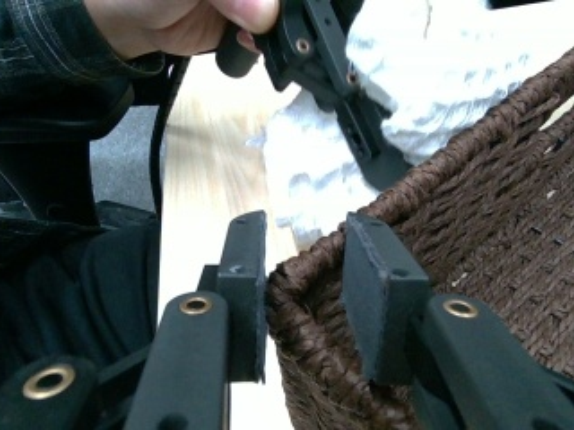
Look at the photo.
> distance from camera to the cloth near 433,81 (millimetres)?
128 millimeters.
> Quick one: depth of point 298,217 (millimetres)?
163 millimeters.
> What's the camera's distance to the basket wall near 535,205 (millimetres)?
246 millimeters.
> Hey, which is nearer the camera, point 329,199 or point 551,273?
Point 329,199.
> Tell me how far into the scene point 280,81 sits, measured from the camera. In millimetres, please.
156 millimeters.
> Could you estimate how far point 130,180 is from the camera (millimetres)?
1194 millimeters.
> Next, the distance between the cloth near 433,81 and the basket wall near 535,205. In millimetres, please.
163 millimeters.
